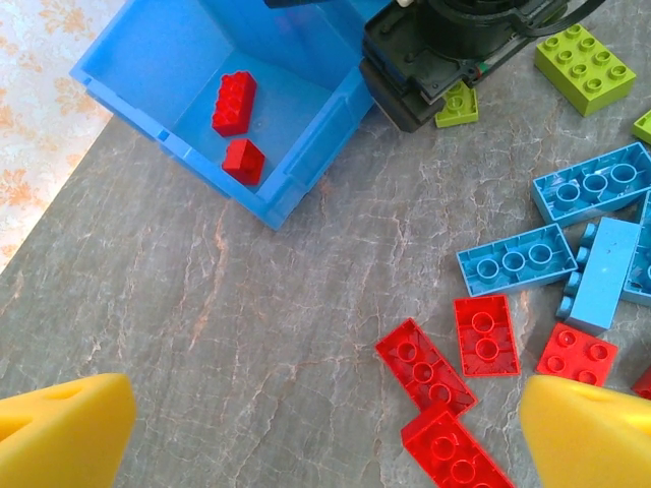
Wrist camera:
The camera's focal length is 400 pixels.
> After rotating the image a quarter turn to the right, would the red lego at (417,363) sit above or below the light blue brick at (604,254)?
above
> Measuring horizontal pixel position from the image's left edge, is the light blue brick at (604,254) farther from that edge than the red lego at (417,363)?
yes
